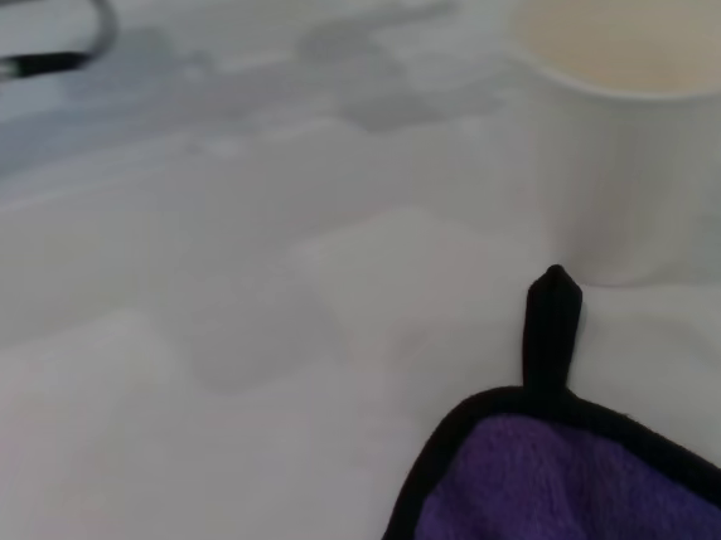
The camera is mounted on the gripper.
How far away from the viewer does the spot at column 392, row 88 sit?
36.6 centimetres
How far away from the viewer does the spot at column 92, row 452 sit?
25.1 centimetres
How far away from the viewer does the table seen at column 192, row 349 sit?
27.4 centimetres
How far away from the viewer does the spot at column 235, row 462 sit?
24.4 centimetres
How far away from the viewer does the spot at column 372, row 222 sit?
30.8 centimetres
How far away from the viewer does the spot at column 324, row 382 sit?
26.0 centimetres
